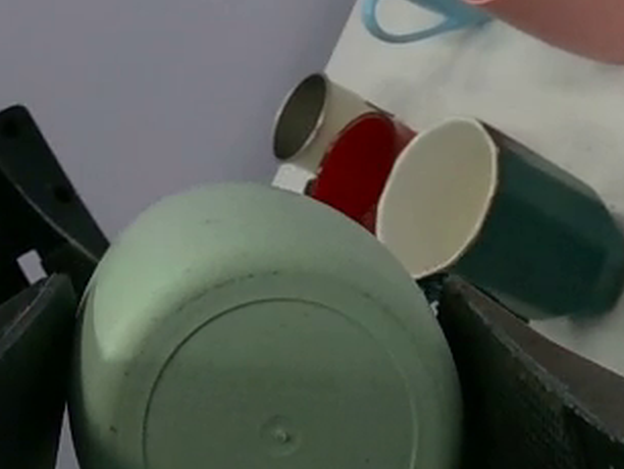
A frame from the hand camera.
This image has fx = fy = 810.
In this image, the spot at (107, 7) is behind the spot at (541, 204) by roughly 14.4 in.
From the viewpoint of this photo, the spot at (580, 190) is 15.6 in away.
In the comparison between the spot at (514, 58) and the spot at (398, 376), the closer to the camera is the spot at (398, 376).
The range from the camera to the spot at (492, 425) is 4.2 in.
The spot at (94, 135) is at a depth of 30.2 in.
